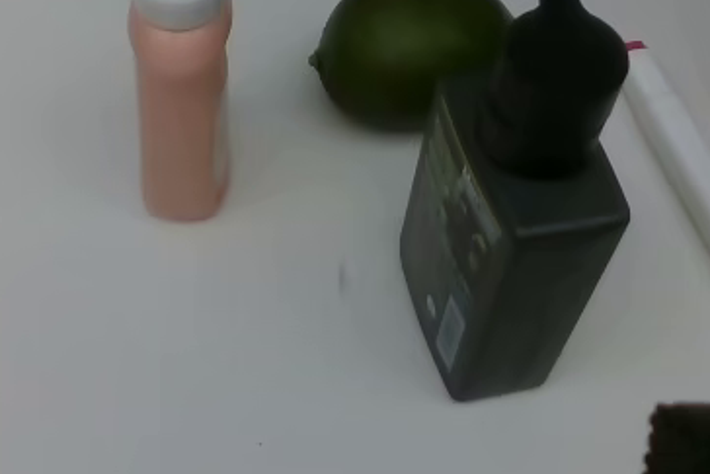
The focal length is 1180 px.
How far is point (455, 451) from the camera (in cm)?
38.5
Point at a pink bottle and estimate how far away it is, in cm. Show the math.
Location: (184, 96)
Edge pixels: (137, 79), (227, 79)
Size in pixels = 227 - 137 = 90 px
Actual size ≈ 2.9 cm
Distance = focal length · actual size / size in pixels = 1180 · 2.9 / 90 = 38.0 cm
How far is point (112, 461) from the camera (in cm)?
38.1
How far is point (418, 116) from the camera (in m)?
0.444
